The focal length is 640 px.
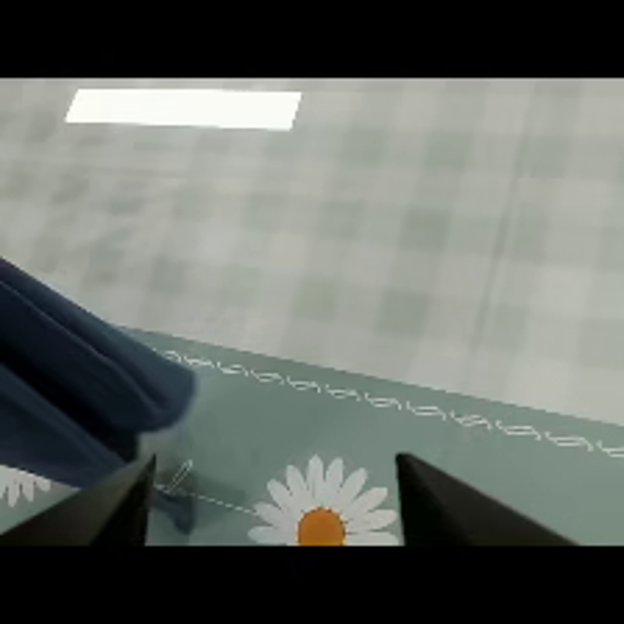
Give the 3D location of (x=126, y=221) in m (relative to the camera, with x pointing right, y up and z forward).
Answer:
(-0.153, 0.133, 0.677)

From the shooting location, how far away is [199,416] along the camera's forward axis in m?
0.57

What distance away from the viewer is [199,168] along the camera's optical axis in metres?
0.66

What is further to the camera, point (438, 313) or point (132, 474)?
point (438, 313)

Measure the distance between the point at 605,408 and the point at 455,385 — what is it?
105 millimetres

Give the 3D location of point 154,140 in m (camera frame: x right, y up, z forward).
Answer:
(-0.127, 0.225, 0.697)

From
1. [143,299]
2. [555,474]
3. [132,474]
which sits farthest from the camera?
[143,299]

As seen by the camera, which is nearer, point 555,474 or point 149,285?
point 555,474

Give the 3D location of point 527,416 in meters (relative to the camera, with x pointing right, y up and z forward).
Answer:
(0.190, -0.052, 0.473)

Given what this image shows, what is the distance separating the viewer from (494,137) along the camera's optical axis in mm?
558

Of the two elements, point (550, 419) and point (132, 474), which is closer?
point (132, 474)

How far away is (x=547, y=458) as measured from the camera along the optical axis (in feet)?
1.50

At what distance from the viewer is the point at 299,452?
529mm

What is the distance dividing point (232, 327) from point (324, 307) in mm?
89

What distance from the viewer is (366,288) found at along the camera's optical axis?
1.830 feet

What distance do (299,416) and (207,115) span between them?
13.74 inches

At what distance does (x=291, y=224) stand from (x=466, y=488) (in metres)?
0.47

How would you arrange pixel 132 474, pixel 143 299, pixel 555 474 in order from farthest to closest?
1. pixel 143 299
2. pixel 555 474
3. pixel 132 474

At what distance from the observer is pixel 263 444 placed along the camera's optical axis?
543 mm

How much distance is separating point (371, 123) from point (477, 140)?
0.332ft

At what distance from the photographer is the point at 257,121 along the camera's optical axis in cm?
65.4

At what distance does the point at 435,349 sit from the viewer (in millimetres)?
516

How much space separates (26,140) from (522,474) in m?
0.66
